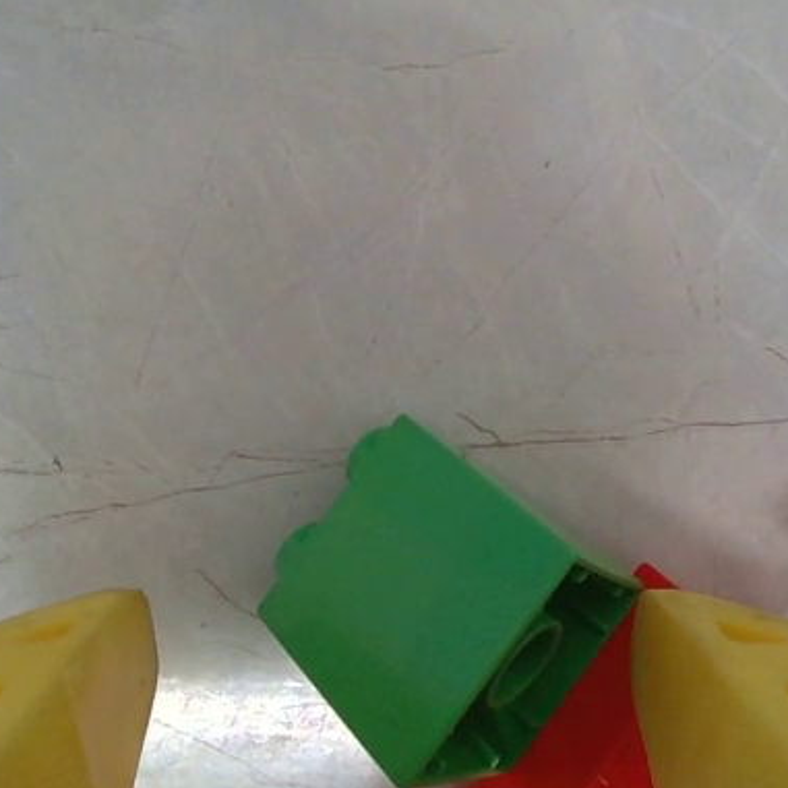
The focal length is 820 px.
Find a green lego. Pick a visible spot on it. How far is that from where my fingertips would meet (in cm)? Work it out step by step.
Where the fingertips would meet: at (394, 636), depth ≈ 9.3 cm
Green lego: at (443, 617), depth ≈ 9.4 cm
Ahead = object depth - fingertip depth = 9.4 - 9.3 = 0.1 cm
Right of the fingertips ≈ 0.6 cm
Down from the fingertips ≈ -0.2 cm
Distance = √(ahead² + right² + down²) = √(0.1² + 0.6² + (-0.2)²) = 0.6 cm
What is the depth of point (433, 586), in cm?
9.6
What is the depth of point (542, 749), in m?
0.110
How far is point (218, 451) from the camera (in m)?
0.111
